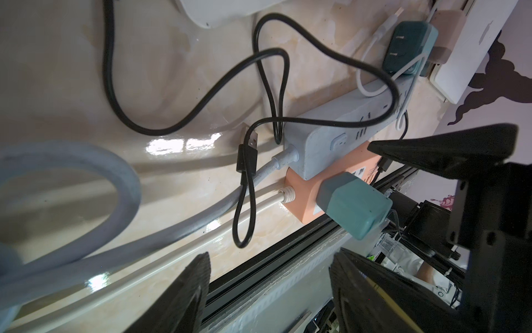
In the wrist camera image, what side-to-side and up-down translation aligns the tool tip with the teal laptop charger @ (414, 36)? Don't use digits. Five inches to the right; four inches up
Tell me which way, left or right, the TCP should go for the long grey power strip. Right
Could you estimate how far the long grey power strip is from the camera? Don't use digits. Five inches
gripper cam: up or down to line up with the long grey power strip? Up
